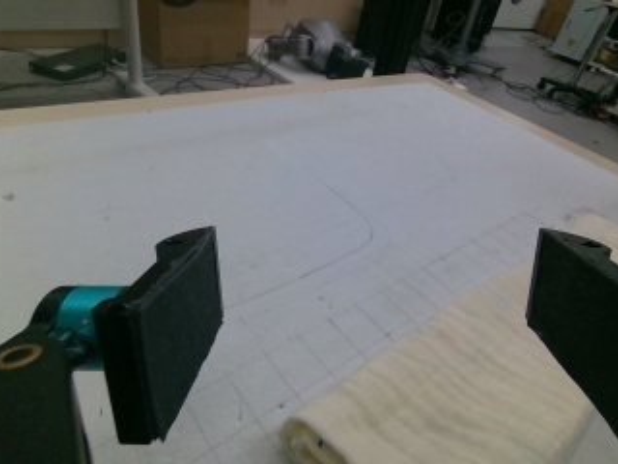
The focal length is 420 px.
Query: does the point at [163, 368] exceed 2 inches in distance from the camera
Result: yes
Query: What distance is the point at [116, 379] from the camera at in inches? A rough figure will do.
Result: 3 inches
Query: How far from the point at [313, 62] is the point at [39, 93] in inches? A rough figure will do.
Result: 54 inches
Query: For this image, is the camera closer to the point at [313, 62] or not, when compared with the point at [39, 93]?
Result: no
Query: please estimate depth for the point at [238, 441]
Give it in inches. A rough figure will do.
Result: 6 inches
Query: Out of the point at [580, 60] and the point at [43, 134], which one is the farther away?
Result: the point at [580, 60]
